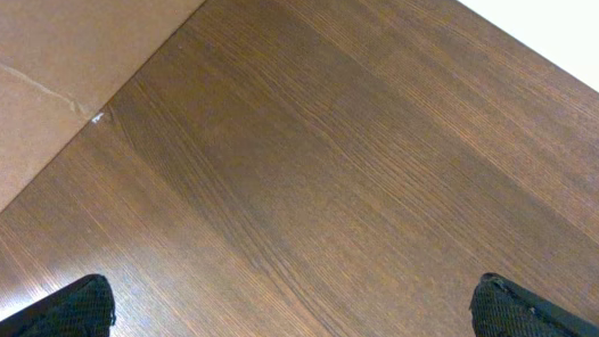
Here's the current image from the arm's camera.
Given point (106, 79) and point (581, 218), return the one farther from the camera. point (106, 79)
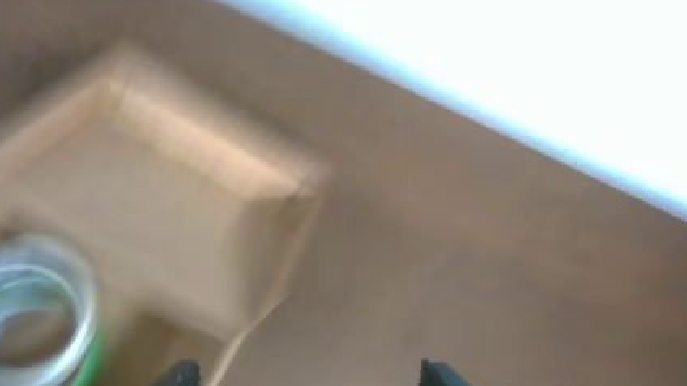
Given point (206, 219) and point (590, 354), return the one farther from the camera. point (590, 354)
